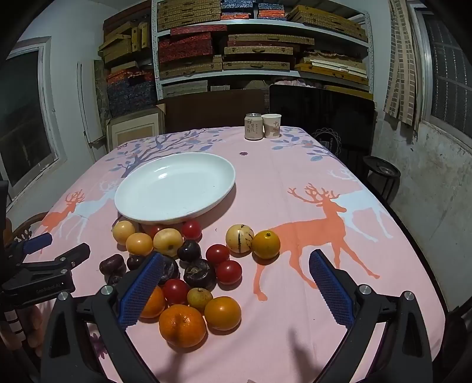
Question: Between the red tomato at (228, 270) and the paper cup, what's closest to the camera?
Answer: the red tomato

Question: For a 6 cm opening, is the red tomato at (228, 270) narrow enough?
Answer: yep

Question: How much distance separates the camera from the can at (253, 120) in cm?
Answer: 57.4 cm

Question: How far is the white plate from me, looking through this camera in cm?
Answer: 37.3 cm

